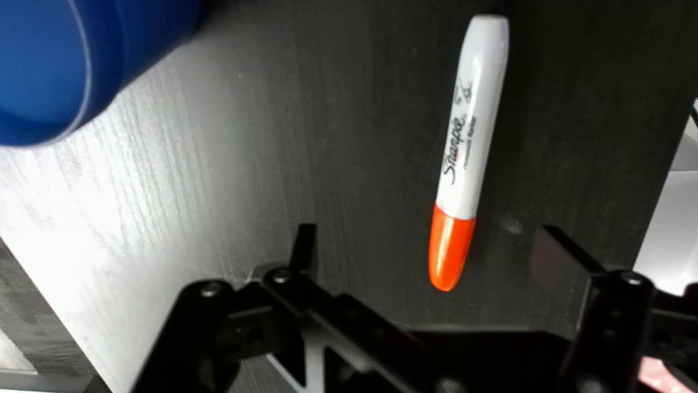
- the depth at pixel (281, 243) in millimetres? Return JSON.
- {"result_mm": 240}
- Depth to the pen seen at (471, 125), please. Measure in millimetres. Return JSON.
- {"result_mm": 166}
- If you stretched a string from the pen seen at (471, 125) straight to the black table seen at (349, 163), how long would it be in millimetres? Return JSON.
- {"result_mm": 65}
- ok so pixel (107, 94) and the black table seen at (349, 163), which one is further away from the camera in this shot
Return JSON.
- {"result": "black table seen at (349, 163)"}
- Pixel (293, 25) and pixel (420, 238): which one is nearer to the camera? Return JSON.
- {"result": "pixel (293, 25)"}
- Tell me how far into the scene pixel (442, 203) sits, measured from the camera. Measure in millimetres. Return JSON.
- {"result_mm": 192}
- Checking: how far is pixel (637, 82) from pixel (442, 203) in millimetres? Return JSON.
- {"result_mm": 94}
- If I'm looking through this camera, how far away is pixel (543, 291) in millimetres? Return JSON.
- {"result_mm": 231}
